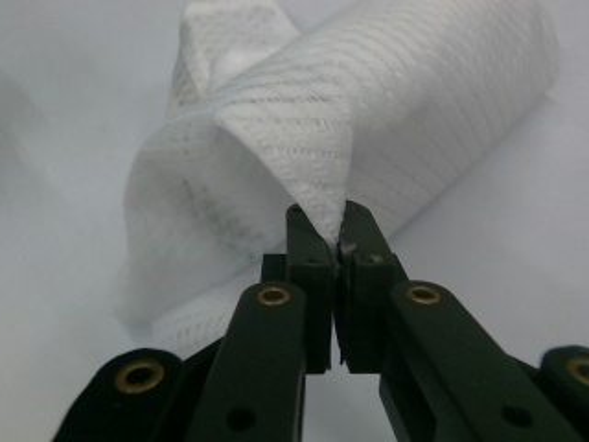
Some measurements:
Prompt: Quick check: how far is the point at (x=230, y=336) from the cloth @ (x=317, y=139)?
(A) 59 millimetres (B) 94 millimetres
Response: A

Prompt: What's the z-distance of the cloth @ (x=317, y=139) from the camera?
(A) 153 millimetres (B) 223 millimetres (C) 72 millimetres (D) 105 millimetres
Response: D

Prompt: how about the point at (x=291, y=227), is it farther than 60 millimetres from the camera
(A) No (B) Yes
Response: B

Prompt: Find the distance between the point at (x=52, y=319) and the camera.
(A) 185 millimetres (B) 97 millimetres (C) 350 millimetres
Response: A

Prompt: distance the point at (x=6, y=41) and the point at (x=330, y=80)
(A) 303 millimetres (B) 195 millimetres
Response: A

